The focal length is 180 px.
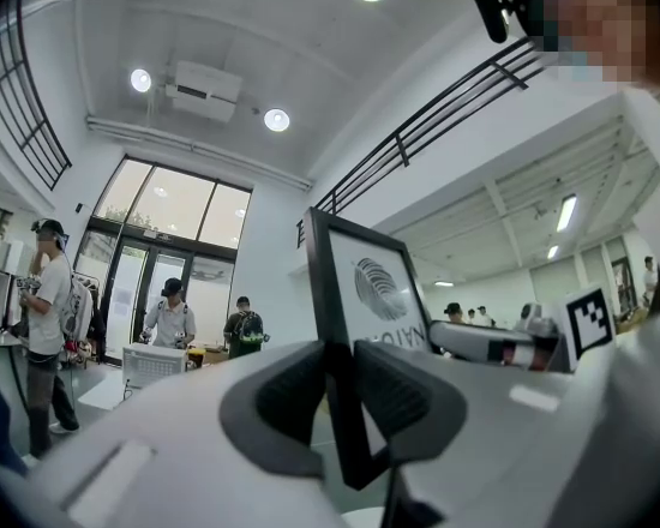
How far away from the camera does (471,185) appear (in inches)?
50.22

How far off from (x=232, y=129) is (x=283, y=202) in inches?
95.97

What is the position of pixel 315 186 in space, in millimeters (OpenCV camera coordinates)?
(-414, -2082, 4605)

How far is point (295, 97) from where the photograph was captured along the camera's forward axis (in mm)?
3144

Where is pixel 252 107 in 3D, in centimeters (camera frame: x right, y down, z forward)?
(-189.7, -369.9, 326.6)

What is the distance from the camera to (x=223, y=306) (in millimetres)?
3579

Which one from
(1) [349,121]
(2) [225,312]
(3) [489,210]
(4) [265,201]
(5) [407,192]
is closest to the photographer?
(5) [407,192]

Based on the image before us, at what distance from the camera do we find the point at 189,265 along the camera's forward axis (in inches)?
131.54

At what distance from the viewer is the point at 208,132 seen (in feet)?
11.22

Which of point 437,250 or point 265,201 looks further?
point 265,201

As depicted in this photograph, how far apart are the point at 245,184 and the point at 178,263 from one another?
2.55 m

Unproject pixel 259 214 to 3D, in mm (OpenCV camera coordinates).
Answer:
(-1761, -1228, 4268)

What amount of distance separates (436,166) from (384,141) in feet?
4.12

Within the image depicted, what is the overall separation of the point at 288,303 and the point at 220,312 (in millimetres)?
1513

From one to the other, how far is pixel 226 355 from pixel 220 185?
398.4 cm

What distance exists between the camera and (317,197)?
4316 millimetres

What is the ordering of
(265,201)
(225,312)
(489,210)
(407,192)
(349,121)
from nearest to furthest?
(407,192), (489,210), (349,121), (225,312), (265,201)

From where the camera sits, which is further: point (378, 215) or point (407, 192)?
point (378, 215)

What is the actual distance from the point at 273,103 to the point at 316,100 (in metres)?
1.03

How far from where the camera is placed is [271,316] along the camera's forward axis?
3.87 metres

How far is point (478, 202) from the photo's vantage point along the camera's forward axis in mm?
1821

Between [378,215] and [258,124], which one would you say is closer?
[378,215]

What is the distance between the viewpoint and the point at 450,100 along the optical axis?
1.37 m
